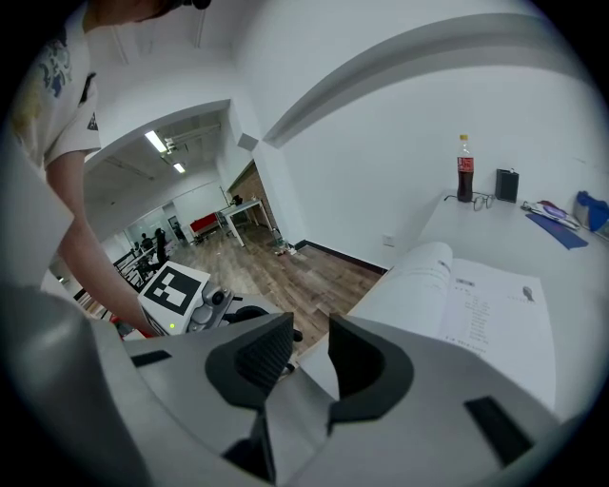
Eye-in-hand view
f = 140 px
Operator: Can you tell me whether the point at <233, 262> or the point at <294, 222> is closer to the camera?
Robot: point at <294, 222>
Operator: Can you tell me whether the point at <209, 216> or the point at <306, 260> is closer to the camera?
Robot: point at <306, 260>
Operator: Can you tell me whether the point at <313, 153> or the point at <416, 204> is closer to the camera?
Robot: point at <416, 204>
